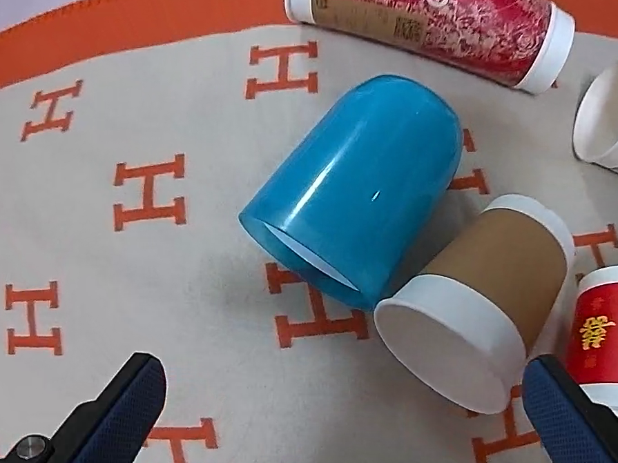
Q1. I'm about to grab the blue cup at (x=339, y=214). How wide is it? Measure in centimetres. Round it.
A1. Maybe 6 cm.

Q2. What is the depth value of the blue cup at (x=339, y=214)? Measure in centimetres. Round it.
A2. 16 cm, roughly.

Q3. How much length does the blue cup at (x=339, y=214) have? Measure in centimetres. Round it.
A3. Somewhere around 11 cm.

